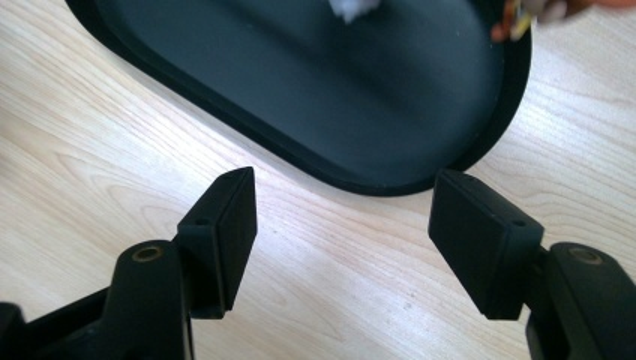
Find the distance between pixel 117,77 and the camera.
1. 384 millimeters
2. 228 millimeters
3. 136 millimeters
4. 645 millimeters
2. 228 millimeters
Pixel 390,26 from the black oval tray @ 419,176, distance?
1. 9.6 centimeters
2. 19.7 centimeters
1. 9.6 centimeters
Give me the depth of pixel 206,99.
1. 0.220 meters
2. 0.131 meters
1. 0.220 meters
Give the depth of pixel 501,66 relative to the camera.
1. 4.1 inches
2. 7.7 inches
2. 7.7 inches
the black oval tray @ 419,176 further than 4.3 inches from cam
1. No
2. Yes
2. Yes
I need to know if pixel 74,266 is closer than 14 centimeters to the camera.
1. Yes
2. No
2. No
